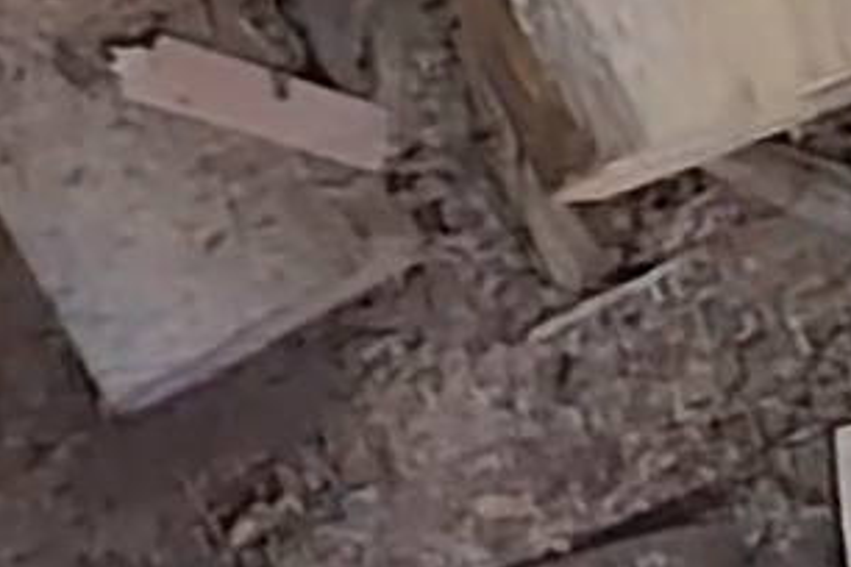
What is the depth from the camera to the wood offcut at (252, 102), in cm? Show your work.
Opposite edges: (110, 57), (394, 145)
Actual size parallel to the image plane ~ 16.7 cm
Size in the image = sqrt((394 - 110)**2 + (145 - 57)**2) = 297 px
Focal length ~ 2080 px
Distance from the camera = focal length * actual size / size in the image = 2080 * 16.7 / 297 = 117.0 cm
